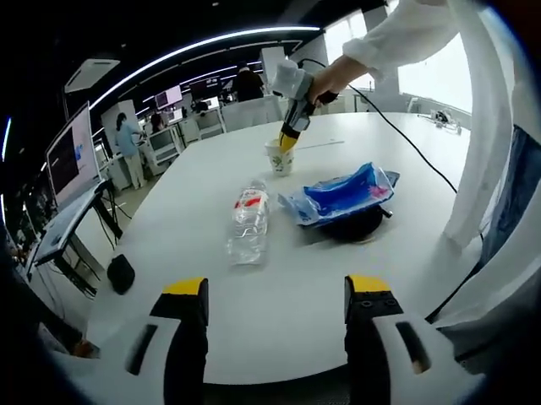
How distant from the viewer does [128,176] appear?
9.596 ft

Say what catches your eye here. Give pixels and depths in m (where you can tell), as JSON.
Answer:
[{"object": "clear plastic bottle", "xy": [248, 224]}, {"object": "blue tissue pack", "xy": [341, 192], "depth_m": 0.261}]

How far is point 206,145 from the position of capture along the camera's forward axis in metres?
0.898

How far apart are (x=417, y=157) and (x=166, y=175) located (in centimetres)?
92.5

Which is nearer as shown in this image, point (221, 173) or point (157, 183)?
point (221, 173)

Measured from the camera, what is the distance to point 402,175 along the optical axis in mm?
359

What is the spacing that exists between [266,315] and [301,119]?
33.6 centimetres

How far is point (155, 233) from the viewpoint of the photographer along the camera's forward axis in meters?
0.333

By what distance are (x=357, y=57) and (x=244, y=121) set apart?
1121 mm

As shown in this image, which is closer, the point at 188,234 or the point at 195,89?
the point at 188,234

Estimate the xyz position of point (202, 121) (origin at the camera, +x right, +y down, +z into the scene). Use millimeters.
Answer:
(-1176, -1244, 2445)

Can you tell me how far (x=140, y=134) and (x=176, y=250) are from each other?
3.497 meters

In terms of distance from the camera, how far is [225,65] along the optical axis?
4.242 m

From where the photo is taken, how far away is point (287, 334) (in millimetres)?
153

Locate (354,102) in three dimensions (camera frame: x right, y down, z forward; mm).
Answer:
(1428, -1808, 2697)

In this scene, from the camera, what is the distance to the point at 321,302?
0.178 meters

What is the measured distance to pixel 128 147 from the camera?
234.9 cm
